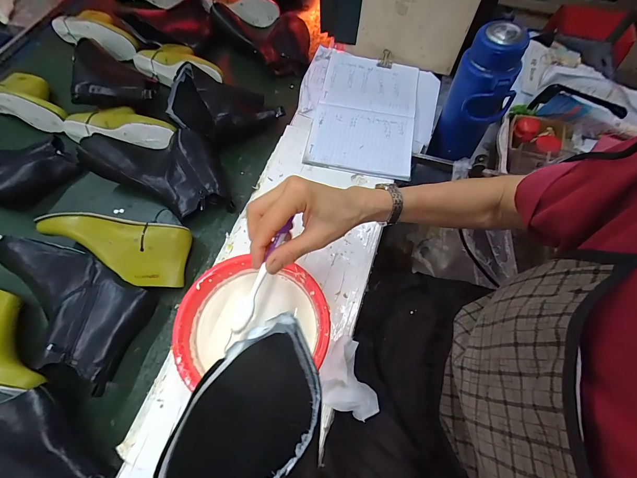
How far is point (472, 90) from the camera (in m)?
0.541
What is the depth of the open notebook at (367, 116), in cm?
63.8
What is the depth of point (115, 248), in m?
0.471
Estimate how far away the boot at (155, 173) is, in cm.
57.0
